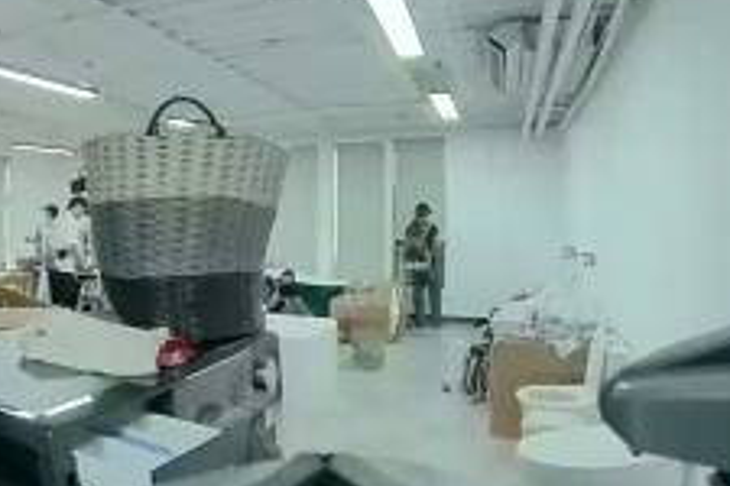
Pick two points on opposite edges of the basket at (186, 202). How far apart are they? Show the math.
Actual span: about 35.7 cm
Edge pixels: (90, 205), (267, 231)
Span in the image = sqrt((267 - 90)^2 + (231 - 205)^2) = 179 px
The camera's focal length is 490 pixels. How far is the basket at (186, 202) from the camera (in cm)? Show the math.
Distance = focal length * actual span / span in the image = 490 * 35.7 / 179 = 97.7 cm
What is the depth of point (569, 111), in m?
4.151
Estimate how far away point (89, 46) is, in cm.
381.3
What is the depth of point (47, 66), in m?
3.940
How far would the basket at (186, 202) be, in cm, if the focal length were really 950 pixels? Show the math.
Distance = focal length * actual span / span in the image = 950 * 35.7 / 179 = 189.5 cm
